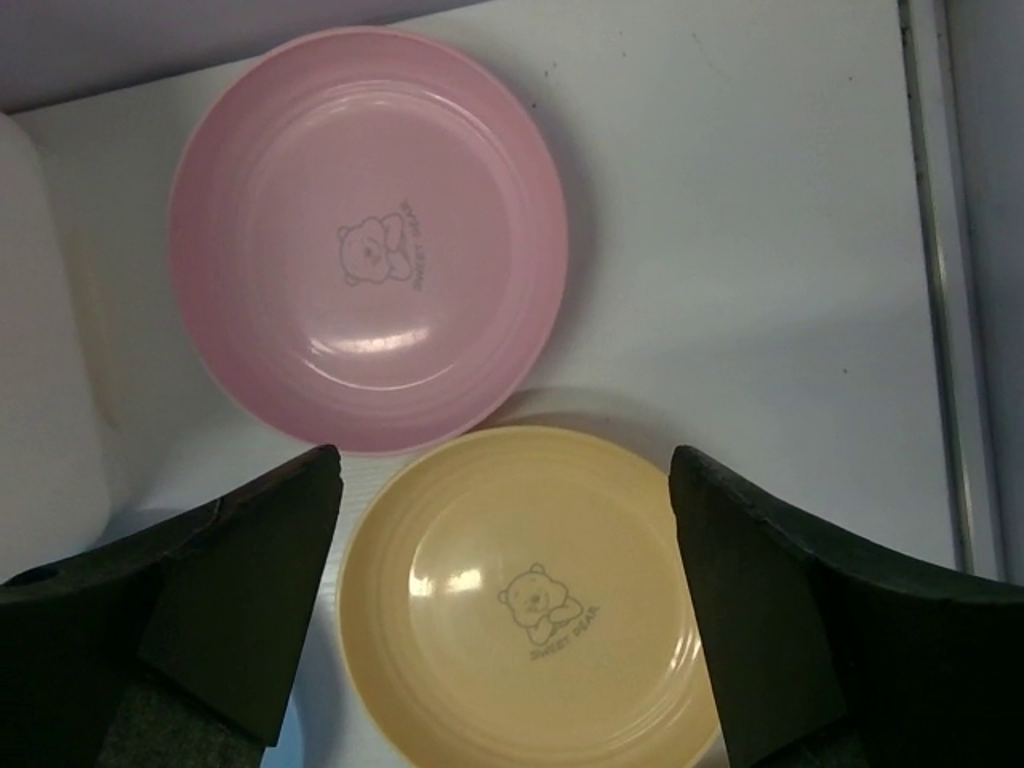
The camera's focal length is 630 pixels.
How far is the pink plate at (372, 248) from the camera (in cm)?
31.4
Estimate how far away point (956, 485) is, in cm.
30.0
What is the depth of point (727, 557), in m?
0.104
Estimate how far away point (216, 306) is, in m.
0.325
